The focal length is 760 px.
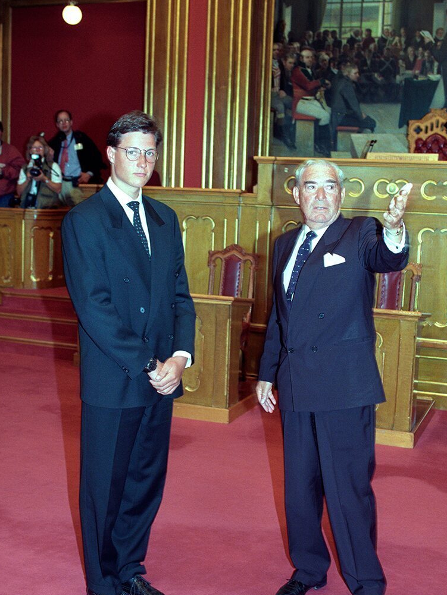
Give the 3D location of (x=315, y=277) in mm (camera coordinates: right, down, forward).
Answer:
(297, -65, 2447)

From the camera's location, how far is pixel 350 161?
5811mm

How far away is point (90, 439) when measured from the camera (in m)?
2.41

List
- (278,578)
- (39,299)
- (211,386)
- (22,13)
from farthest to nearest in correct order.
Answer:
(22,13)
(39,299)
(211,386)
(278,578)

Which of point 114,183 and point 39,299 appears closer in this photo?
point 114,183

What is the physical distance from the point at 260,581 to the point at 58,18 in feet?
31.6

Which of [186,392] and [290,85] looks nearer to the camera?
[186,392]

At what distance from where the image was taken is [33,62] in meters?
10.9

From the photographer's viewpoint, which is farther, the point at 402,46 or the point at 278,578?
the point at 402,46

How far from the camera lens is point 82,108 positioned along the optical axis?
1064cm

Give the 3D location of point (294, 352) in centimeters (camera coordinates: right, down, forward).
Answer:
(23, 18, 249)

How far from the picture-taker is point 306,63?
8.92 meters

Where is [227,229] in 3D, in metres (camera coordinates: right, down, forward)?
(0.03, -0.57, 6.37)

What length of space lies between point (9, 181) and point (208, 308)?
4.03m

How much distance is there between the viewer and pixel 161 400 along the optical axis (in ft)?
8.29

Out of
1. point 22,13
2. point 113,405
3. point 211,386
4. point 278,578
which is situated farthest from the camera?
point 22,13

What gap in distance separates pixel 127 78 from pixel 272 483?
25.1ft

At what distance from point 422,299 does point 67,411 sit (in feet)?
9.00

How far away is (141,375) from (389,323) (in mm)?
2640

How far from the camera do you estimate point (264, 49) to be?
8475 mm

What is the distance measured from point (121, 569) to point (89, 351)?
777mm

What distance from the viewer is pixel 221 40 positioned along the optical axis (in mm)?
8154

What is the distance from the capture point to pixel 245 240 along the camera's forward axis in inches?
249
